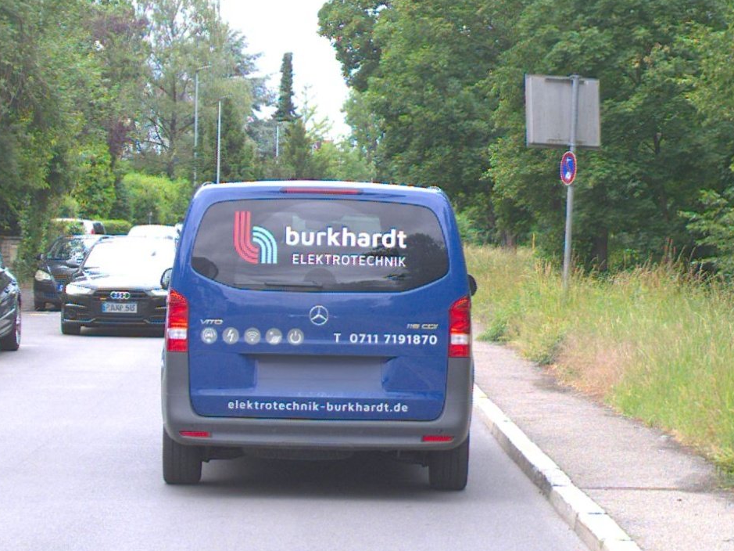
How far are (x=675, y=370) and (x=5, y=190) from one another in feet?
119

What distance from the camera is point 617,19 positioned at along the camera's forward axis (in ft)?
184

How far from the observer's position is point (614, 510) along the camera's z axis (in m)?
14.6

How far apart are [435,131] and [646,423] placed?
54.4 m

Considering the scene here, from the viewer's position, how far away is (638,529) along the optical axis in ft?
45.1

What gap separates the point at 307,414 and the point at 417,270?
3.34 ft

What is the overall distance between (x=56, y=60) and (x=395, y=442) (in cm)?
3906

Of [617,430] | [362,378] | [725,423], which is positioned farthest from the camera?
[617,430]

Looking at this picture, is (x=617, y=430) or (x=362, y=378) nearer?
(x=362, y=378)

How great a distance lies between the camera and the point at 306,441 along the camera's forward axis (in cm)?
1509

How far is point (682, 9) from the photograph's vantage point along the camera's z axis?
182ft

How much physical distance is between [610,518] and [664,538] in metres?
0.88

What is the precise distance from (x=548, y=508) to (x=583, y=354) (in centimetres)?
1259

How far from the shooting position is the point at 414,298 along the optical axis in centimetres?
1512

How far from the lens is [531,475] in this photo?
58.5 feet

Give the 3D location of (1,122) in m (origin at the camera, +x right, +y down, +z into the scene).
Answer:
(-6.86, -2.85, 50.25)

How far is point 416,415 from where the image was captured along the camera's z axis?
49.5ft

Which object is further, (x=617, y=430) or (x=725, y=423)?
(x=617, y=430)

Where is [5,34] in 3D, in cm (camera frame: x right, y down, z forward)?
(-688, -455, 5094)

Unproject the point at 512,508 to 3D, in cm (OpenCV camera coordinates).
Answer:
(85, 135, 1567)

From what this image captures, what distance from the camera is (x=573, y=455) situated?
18.3 meters

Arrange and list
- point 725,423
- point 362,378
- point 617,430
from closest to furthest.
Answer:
point 362,378 → point 725,423 → point 617,430
